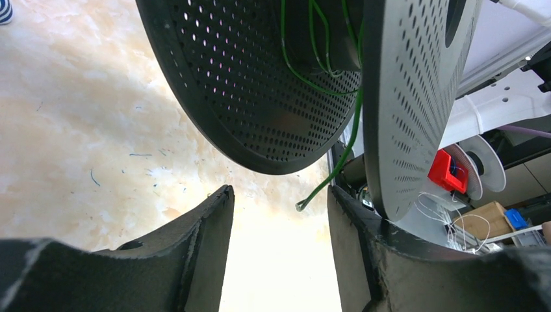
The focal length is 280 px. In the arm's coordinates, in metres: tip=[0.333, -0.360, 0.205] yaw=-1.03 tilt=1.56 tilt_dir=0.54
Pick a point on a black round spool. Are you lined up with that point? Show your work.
Black round spool: at (272, 123)
Spot straight below the gripper: (280, 192)
Error right in the image ≈ -0.022 m
Error up in the image ≈ 0.017 m
Image right, in the arm's axes = (cos(yaw), sin(yaw)) = (cos(-1.03), sin(-1.03)) = (0.515, -0.857)
Image up, in the arm's axes = (-sin(yaw), cos(yaw)) = (0.857, 0.515)
Move = error right × image right + error up × image up = -0.022 × (0.515, -0.857) + 0.017 × (0.857, 0.515) = (0.003, 0.028) m
New position = tip + move = (0.333, -0.360) + (0.003, 0.028) = (0.336, -0.332) m
Distance to move = √(0.003² + 0.028²) = 0.028 m
Lined up (within 0.02 m)? 0.028 ≥ 0.02, so no
